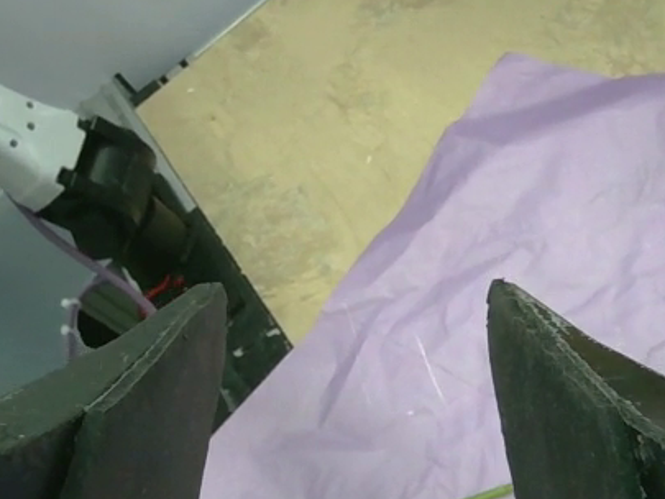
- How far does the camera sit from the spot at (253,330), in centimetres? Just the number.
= 56.5
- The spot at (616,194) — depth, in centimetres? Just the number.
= 48.1
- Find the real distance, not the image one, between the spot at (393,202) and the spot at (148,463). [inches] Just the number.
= 19.1
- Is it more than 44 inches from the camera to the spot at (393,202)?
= nope
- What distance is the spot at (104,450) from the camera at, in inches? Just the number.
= 3.2
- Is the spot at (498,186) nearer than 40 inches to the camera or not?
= yep
